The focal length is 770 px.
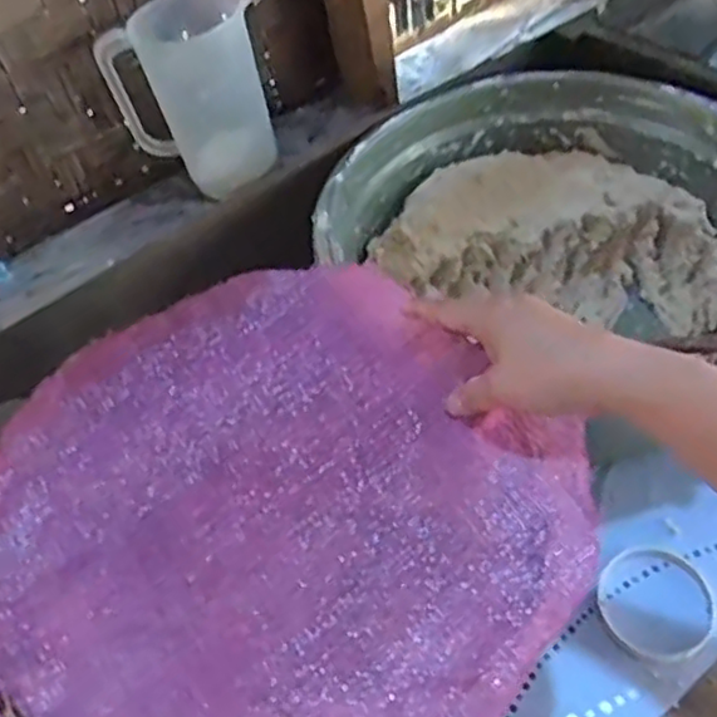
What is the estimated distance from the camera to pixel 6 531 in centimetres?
47.6

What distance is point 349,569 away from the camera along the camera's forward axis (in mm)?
432

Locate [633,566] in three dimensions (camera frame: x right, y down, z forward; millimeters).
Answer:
(224, 169, 617)

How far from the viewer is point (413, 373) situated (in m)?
0.500

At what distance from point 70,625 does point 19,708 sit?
0.046 m

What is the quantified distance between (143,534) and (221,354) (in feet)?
0.445

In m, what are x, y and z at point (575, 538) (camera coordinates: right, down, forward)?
(0.118, 0.098, 0.414)

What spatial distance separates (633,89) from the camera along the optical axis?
756 mm

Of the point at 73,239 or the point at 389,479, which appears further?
the point at 73,239

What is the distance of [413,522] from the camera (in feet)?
1.453

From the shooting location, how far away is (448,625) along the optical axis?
40.0cm

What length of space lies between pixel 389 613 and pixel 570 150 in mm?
584

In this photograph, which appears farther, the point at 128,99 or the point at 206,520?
the point at 128,99

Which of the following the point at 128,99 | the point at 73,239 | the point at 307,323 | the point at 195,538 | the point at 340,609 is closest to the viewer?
the point at 340,609

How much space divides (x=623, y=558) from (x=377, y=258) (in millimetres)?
349

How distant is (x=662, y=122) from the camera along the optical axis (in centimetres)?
75.5

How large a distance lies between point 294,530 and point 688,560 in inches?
13.63

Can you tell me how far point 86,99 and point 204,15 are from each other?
0.478ft

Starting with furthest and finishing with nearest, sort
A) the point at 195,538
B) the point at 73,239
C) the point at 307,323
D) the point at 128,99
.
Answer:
the point at 73,239 > the point at 128,99 > the point at 307,323 > the point at 195,538

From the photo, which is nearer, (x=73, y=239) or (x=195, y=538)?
(x=195, y=538)

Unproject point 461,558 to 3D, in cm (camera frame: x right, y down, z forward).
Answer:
(5.7, 11.0, 42.3)

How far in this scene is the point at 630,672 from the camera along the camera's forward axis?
0.565 m

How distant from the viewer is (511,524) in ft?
1.401
